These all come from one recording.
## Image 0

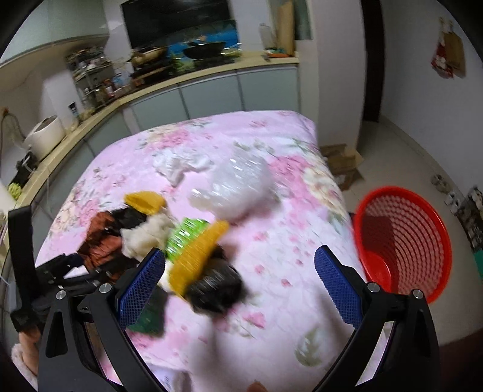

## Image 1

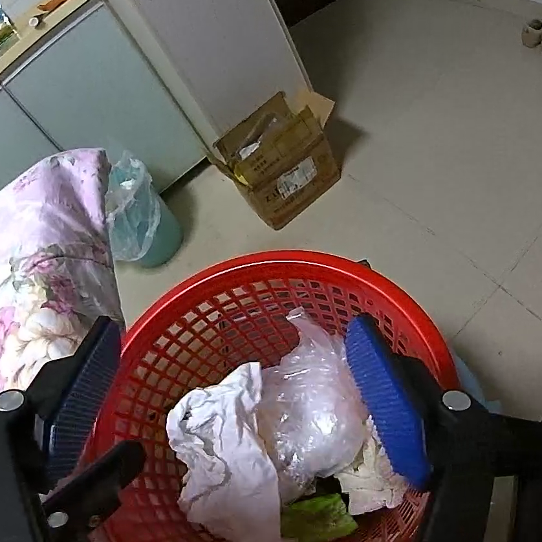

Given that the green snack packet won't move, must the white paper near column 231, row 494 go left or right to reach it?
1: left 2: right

2

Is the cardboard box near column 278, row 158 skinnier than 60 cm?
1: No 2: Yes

2

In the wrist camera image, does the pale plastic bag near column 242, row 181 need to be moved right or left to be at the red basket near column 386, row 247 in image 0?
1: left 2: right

2

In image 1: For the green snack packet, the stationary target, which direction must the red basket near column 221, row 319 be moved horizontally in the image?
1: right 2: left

1

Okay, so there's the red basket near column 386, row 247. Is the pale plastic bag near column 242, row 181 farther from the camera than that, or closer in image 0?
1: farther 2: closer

2

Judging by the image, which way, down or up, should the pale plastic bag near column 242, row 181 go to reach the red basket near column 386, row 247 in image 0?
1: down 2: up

1

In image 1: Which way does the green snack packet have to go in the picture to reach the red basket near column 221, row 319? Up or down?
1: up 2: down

1

